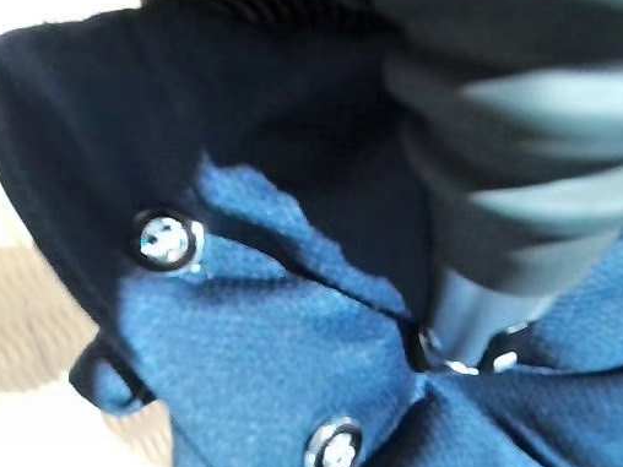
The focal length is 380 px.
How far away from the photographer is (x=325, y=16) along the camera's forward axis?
86mm

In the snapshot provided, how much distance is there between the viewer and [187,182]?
2.93 inches

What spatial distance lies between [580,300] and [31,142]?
0.12 m

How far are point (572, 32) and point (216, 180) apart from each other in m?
0.06

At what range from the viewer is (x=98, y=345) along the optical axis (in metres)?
0.08

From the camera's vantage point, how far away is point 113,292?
2.78 inches

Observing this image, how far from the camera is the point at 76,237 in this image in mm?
71

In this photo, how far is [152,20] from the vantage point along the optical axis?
0.261ft

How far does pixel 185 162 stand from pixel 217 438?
0.06 metres

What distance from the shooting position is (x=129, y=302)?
2.79 inches

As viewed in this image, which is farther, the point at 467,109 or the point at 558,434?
the point at 558,434

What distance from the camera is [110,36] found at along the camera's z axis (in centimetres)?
7.8

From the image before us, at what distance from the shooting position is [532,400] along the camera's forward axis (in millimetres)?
88

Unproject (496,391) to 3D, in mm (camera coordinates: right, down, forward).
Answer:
(45, 38, 92)

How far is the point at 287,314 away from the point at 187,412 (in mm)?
27

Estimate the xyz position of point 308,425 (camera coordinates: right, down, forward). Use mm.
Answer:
(-1, 40, 76)

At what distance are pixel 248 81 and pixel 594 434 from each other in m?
0.10

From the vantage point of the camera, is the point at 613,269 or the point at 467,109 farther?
the point at 613,269

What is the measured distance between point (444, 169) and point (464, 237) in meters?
0.01

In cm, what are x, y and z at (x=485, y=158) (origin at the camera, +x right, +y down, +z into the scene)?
(2.7, -1.2, 6.1)
